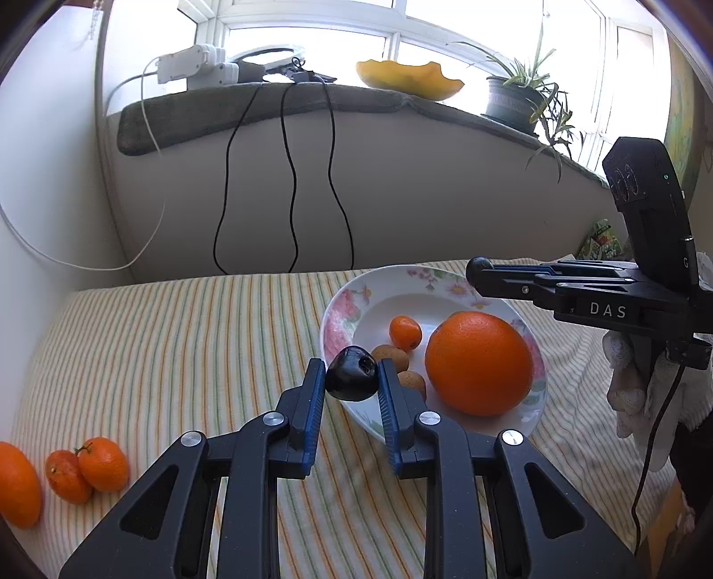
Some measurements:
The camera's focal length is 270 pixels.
Say whether the point at [306, 519] sits closer to the lens than the point at [205, 274] does. Yes or no? yes
Compute the depth of the point at [402, 346] in camera coordinates. Report lengths in millimetres. Reply in plain English. Around 198 mm.
Is the distance from the camera to the point at [517, 214] greater than the distance to the point at [234, 473]? Yes or no? yes
Can you estimate how far the point at [306, 519] is from the point at [402, 346]? Report lengths in millimetres. Reply in plain English. Around 136 mm.
Distance of the point at [435, 205] from the lens? Report lengths in millimetres. Reply in plain English. About 446 mm from the camera.
